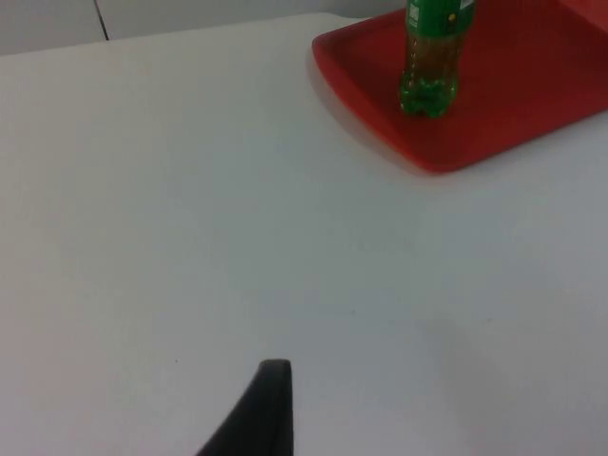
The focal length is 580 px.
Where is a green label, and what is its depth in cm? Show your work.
Position in the image: (429, 18)
Endpoints: (406, 18), (471, 18)
Apparent span = 471 - 406 = 65 px
True span ≈ 5.8 cm
Depth = focal length × true span / apparent span = 580 × 5.8 / 65 = 51.8 cm
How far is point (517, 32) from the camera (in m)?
0.706
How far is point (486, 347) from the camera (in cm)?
44.3
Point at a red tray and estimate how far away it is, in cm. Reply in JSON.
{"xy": [535, 59], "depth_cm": 67.1}
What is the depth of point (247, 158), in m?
0.584
